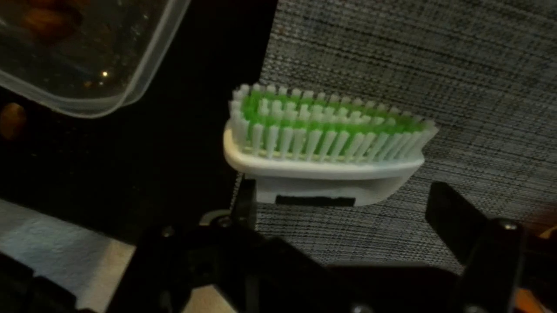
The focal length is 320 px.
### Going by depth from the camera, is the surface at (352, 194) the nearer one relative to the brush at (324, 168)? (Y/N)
N

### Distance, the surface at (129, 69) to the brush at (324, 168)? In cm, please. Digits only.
10.1

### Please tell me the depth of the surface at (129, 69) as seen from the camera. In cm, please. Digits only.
14.6

